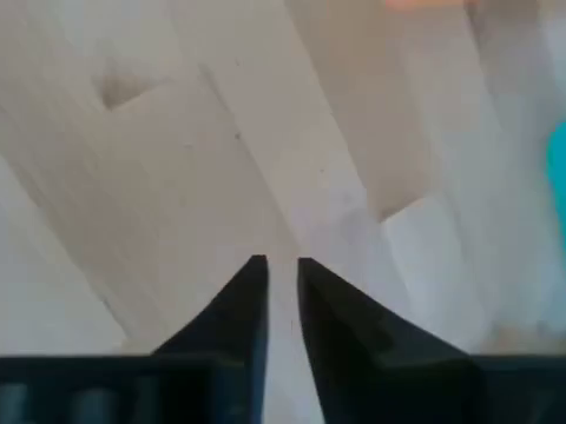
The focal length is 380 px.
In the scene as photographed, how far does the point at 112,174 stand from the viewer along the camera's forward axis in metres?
0.17

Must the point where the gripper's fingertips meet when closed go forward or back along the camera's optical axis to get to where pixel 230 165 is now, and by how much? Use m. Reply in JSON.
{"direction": "forward", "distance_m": 0.071}

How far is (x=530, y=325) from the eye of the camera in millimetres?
263

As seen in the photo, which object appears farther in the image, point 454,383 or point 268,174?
point 268,174

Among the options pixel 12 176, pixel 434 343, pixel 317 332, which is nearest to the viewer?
pixel 434 343

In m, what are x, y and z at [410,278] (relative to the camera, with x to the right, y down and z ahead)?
(0.073, 0.038, 0.226)

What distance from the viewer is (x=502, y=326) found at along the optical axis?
25.6cm

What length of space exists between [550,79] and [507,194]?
6.9 centimetres

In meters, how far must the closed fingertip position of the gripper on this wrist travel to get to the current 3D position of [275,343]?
0.11

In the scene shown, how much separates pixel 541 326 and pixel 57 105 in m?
0.32

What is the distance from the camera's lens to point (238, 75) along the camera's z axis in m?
0.17

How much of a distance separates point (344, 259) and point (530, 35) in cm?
16.0

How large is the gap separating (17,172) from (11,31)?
57 mm

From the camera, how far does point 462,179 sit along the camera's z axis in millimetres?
224

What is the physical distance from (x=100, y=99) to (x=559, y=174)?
0.858 feet

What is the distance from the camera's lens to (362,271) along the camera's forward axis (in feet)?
0.71

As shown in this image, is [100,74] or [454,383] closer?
[454,383]

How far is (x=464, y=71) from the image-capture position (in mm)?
210

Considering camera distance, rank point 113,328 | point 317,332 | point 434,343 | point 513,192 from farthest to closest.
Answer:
1. point 513,192
2. point 113,328
3. point 317,332
4. point 434,343

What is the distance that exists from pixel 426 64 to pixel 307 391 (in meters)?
0.19

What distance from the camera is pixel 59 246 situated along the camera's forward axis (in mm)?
164

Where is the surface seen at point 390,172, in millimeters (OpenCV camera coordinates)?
(57, -21, 209)

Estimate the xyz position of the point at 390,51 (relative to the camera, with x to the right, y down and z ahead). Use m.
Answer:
(0.054, -0.081, 0.195)

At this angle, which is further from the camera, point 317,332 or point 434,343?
point 317,332

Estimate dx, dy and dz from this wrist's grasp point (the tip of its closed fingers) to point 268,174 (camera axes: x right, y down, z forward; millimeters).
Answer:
(-9, -36, 78)

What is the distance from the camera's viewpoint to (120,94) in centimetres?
16.0

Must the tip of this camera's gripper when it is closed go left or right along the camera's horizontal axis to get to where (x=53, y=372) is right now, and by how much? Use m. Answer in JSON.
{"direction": "left", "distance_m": 0.022}
